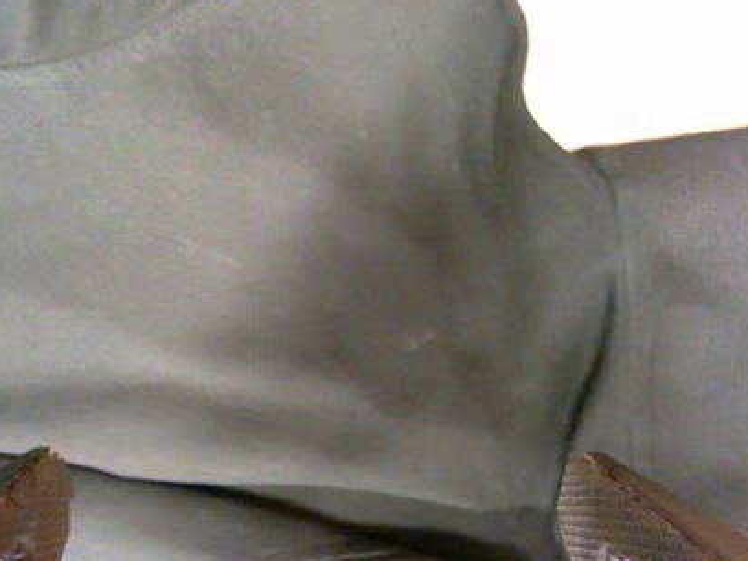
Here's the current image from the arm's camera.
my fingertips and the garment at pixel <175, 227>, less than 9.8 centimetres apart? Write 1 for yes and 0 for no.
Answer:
0
